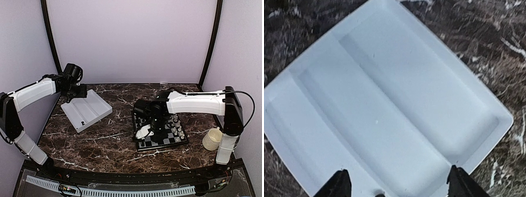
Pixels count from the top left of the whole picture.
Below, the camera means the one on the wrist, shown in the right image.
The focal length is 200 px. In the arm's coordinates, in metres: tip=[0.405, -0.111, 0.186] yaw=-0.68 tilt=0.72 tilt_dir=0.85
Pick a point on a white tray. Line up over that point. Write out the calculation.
White tray: pixel (388, 106)
Spot straight below the gripper: (395, 151)
Error right in the image ≈ -0.008 m
Error up in the image ≈ 0.061 m
Image right, in the arm's axes = (cos(yaw), sin(yaw)) = (cos(-0.68), sin(-0.68)) = (0.778, -0.629)
Image up, in the arm's axes = (-sin(yaw), cos(yaw)) = (0.629, 0.778)
Move = error right × image right + error up × image up = -0.008 × (0.778, -0.629) + 0.061 × (0.629, 0.778) = (0.032, 0.052) m
Goal = tip + move = (0.405, -0.111) + (0.032, 0.052) = (0.437, -0.059) m
Distance to move = √(0.032² + 0.052²) = 0.061 m
Already lined up (within 0.02 m)? 0.061 ≥ 0.02, so no
